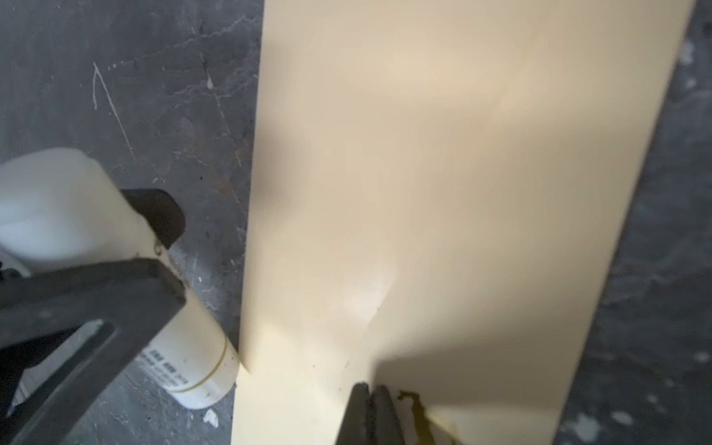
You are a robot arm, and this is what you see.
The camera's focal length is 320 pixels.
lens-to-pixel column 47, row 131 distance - 25.6 centimetres
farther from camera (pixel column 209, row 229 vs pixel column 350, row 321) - pixel column 209, row 229
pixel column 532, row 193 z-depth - 6.9 centimetres
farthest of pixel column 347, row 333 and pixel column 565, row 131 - pixel column 347, row 333
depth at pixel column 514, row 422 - 7.7 centimetres
